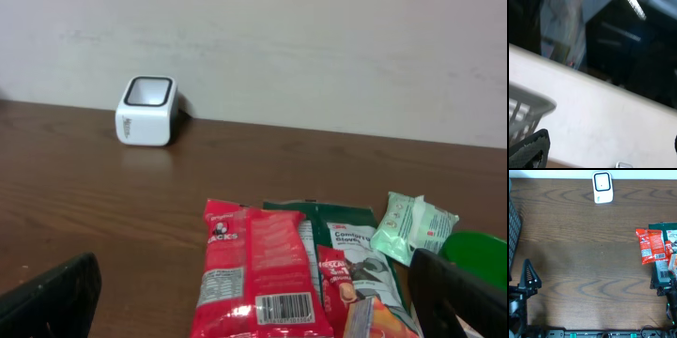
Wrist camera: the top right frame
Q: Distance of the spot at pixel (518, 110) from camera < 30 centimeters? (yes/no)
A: No
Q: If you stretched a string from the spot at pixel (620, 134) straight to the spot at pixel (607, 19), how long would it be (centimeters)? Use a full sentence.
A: The real-world distance between the spot at pixel (620, 134) and the spot at pixel (607, 19) is approximately 51.2 centimeters.
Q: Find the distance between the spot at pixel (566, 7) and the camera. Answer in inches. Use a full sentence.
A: In camera coordinates, the spot at pixel (566, 7) has a depth of 26.0 inches.
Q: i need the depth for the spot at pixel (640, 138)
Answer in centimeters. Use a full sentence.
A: The spot at pixel (640, 138) lies at roughly 66.3 centimeters from the camera.
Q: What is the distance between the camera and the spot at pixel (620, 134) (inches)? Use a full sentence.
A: The spot at pixel (620, 134) lies at roughly 26.0 inches from the camera.
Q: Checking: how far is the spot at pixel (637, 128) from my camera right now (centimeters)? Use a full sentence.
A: The camera sees the spot at pixel (637, 128) at a depth of 66.1 centimeters.
